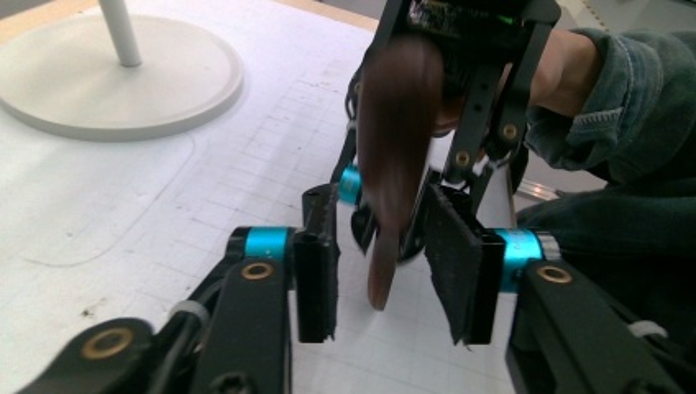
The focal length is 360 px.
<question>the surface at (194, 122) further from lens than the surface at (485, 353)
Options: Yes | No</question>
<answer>Yes</answer>
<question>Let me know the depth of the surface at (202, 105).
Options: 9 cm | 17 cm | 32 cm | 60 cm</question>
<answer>32 cm</answer>
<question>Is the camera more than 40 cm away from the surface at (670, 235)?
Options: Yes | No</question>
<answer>No</answer>
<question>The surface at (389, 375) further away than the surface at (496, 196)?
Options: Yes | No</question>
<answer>No</answer>
